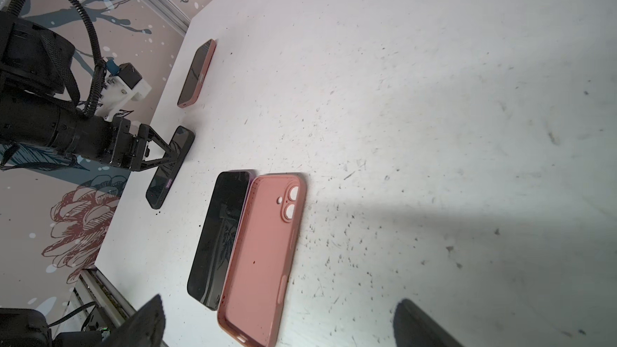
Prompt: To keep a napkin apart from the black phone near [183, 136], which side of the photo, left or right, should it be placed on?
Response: right

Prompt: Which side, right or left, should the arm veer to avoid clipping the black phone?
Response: right

